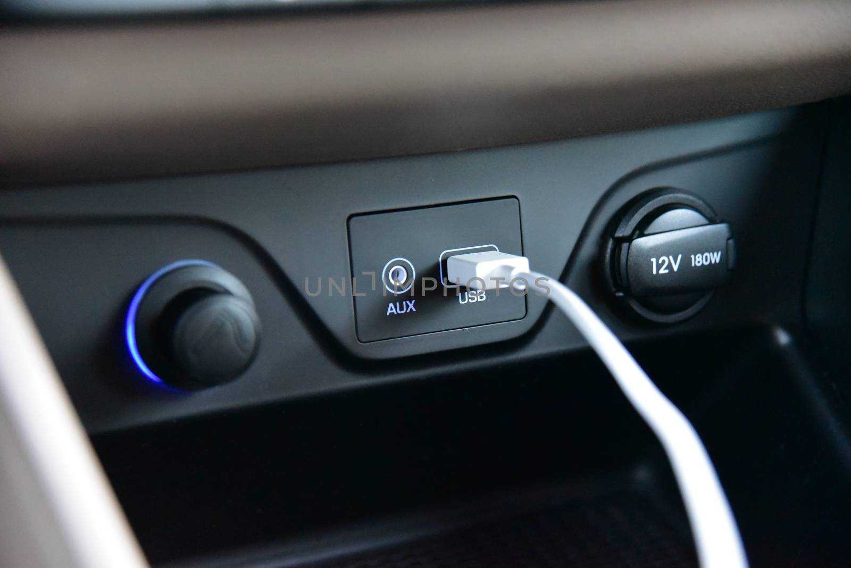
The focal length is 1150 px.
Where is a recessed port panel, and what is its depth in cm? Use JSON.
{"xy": [425, 262], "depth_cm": 29.9}
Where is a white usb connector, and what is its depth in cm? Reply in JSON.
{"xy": [485, 269], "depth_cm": 28.5}
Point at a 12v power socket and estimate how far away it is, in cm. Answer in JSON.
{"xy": [669, 256], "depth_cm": 31.7}
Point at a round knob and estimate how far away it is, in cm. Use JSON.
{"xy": [193, 326], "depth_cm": 26.5}
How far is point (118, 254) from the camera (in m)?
0.273
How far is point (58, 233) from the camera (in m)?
0.267
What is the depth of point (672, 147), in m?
0.317
